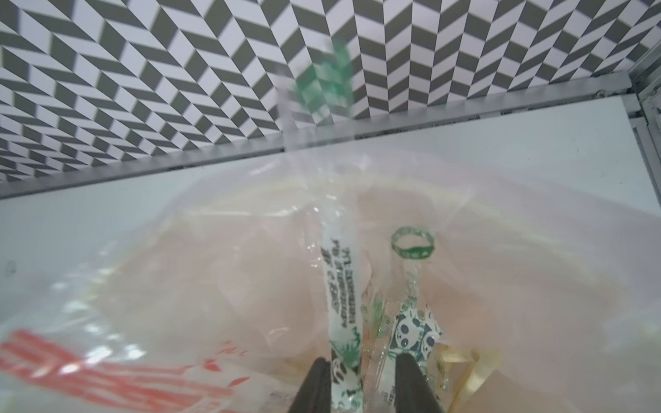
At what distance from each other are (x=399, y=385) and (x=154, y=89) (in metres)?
0.336

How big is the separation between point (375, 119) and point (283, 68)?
5.14 inches

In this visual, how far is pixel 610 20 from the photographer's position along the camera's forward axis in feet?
0.829

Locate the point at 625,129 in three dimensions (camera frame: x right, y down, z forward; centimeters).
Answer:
(33.5, -8.2, 30.3)

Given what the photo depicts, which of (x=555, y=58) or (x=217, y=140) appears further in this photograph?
(x=217, y=140)

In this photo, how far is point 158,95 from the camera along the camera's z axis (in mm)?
305

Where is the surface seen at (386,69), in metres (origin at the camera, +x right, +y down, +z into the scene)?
(0.059, -0.131, 0.288)

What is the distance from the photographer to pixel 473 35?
256 mm

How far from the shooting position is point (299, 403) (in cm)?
6.9

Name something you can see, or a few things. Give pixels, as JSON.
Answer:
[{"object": "clear panda-printed packaging sleeve", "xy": [341, 297]}]

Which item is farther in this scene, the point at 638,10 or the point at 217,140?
the point at 217,140

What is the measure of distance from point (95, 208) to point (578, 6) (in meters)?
0.593

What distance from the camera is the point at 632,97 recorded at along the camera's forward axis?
31.3cm

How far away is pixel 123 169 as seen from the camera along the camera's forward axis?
1.357 ft

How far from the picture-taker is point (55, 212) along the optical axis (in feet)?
1.374

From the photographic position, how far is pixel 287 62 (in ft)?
0.887

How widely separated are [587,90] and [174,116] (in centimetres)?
48.5

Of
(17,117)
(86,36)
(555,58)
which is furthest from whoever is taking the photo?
(17,117)
